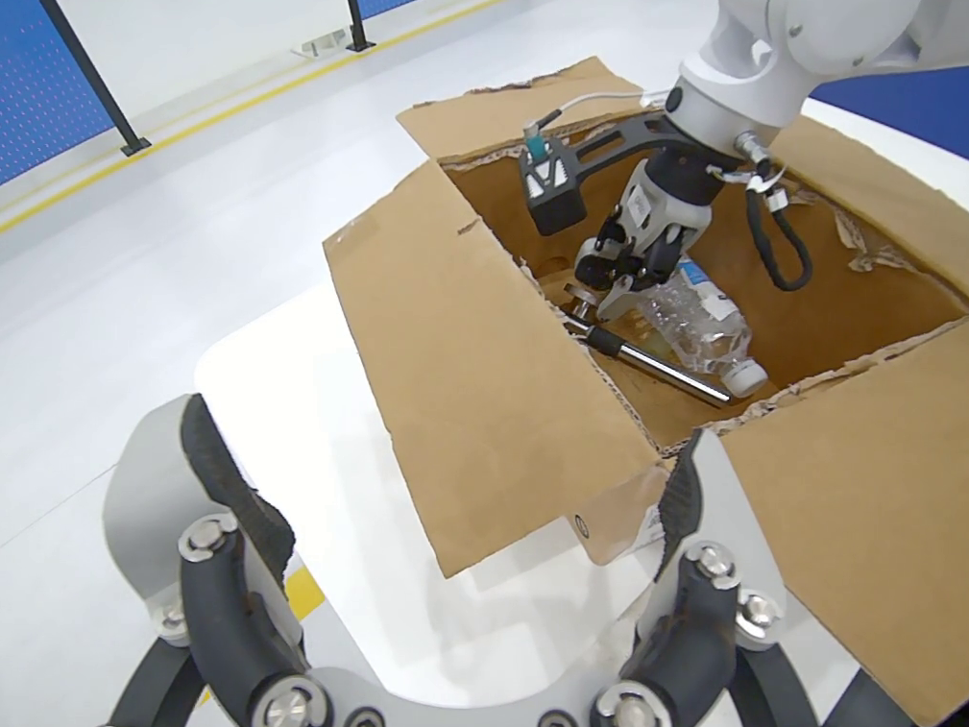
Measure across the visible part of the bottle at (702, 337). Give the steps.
Physical size ≈ 6.5 cm
Edge pixels: (678, 358), (738, 308)
Size in pixels = √((738 − 678)² + (358 − 308)²) = 78 px
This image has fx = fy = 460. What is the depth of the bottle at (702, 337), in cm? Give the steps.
Depth = focal length × physical size / size in pixels = 460 × 6.5 / 78 = 38.3 cm
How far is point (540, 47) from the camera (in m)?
2.387
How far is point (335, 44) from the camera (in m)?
2.587
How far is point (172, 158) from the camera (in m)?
2.085
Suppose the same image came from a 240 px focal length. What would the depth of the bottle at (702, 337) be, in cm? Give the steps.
Depth = focal length × physical size / size in pixels = 240 × 6.5 / 78 = 20.0 cm
